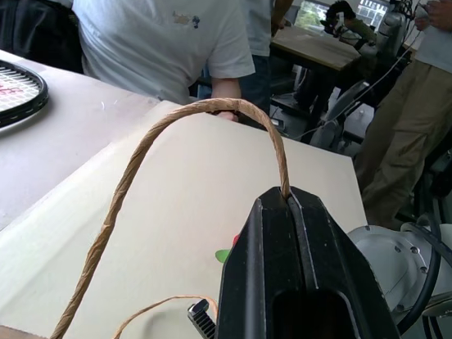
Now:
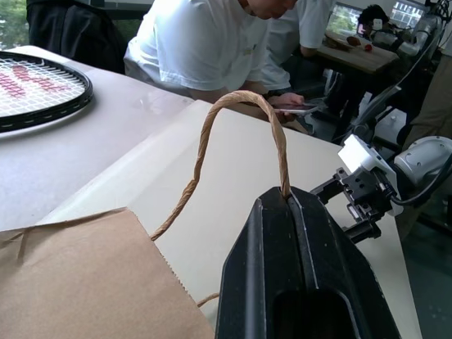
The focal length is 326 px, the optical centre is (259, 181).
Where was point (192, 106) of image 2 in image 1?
[159, 107]
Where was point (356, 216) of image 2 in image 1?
hidden
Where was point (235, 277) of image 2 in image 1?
on the gripper
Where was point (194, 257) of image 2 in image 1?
[161, 273]
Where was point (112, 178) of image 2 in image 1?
[71, 189]
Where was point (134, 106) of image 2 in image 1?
[95, 108]
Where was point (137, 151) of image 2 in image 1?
[99, 159]
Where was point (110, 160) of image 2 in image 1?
[68, 170]
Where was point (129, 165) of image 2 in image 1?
[90, 175]
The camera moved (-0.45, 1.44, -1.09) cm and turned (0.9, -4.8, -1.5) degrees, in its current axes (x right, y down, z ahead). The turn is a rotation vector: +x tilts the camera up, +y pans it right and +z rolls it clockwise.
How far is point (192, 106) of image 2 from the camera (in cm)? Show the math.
In image 1: (159, 107)
Lens distortion: small
Without the rotation = (159, 107) rotated by (-0.9, 4.8, 1.5) degrees = (190, 112)
Parallax in y = 112 - 106 = 6 px, too small to triangulate
Depth by eye ≈ 64.4 cm
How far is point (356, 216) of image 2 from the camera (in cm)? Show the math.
In image 1: hidden, so can't triangulate
Depth by eye ≈ 34.3 cm
